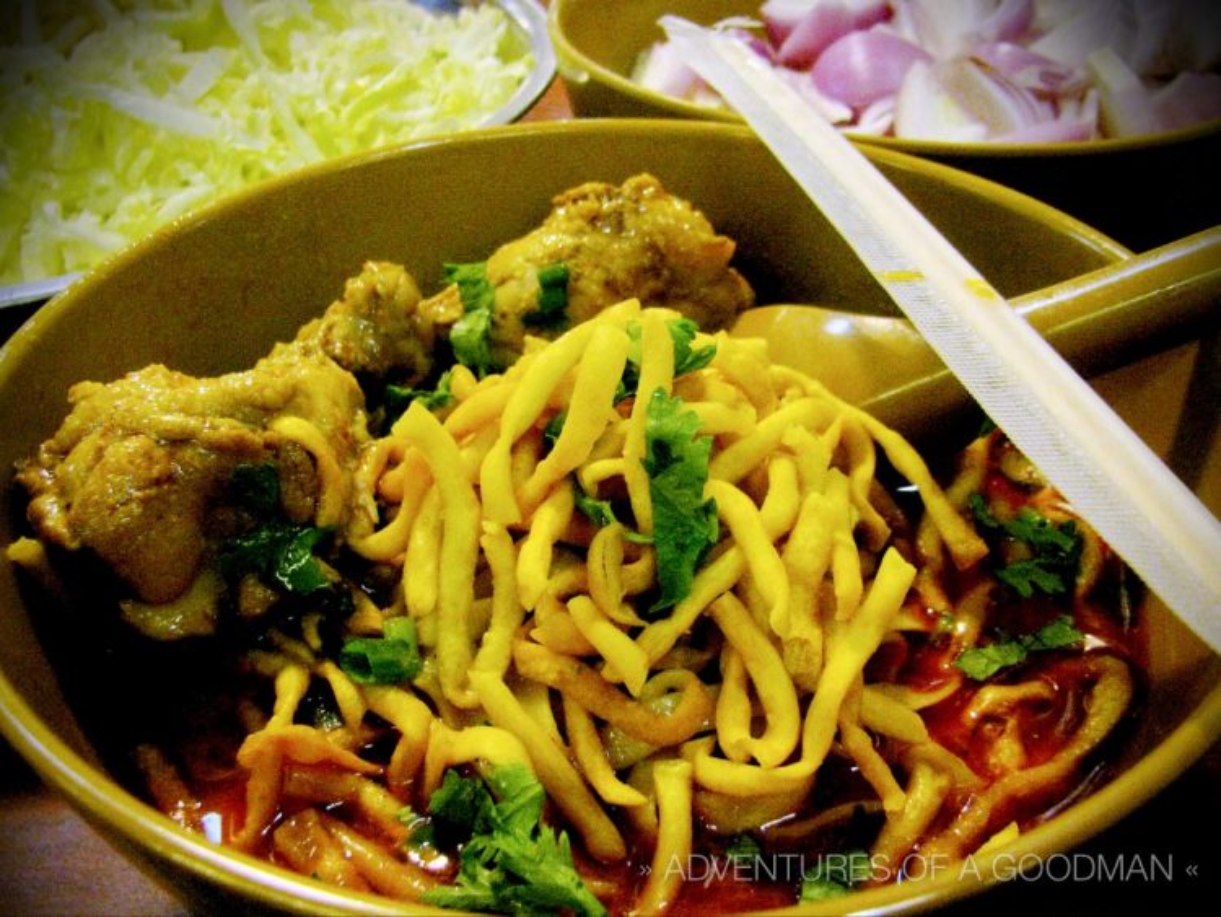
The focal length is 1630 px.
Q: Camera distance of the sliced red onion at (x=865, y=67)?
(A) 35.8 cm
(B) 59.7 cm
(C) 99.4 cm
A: (A) 35.8 cm
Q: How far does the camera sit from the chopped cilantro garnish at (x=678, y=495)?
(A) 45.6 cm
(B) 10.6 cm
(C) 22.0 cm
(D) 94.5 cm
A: (C) 22.0 cm
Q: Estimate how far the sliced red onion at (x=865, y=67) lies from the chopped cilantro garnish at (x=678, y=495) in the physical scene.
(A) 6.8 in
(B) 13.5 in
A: (A) 6.8 in
